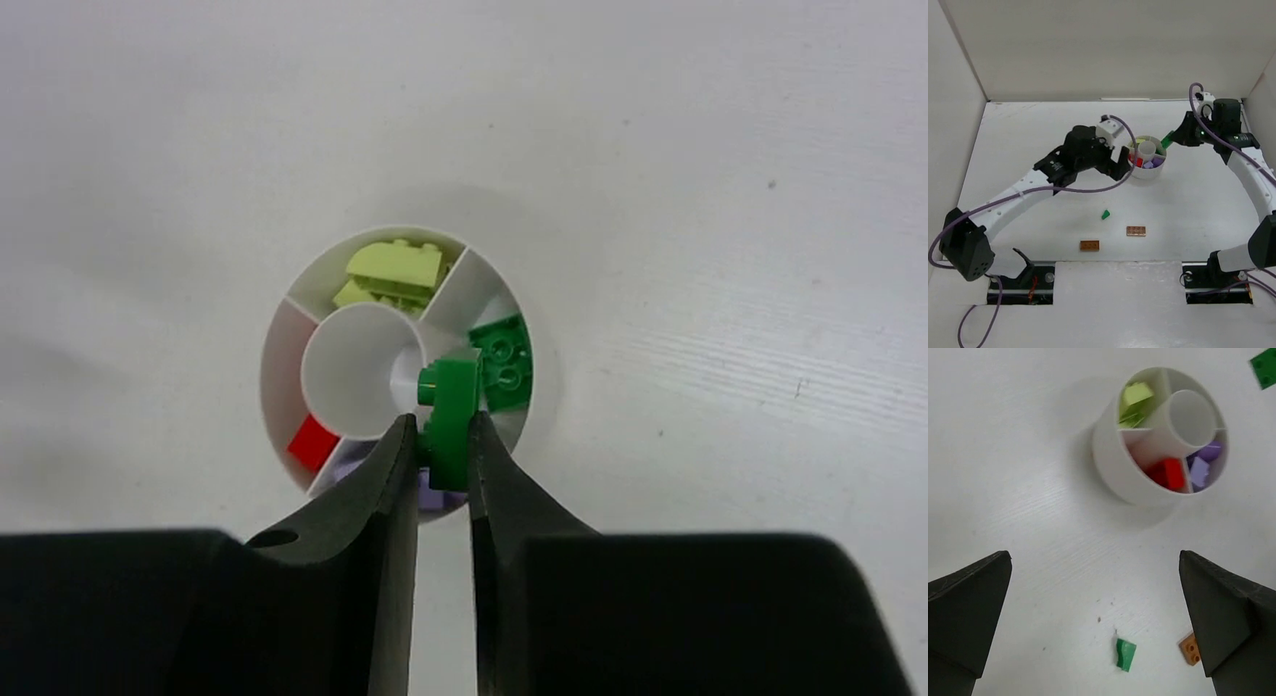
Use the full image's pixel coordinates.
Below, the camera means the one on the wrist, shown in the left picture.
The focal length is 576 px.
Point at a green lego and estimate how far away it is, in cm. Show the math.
Location: (450, 392)
Edges: (449, 357), (449, 490)
Size in the image = 490 − 357 = 133 px
Real size ≈ 3.4 cm
Distance from the camera = focal length × real size ÷ size in the image = 576 × 3.4 ÷ 133 = 14.7 cm
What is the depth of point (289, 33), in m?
0.438
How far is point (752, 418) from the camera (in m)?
0.311
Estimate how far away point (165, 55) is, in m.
0.475
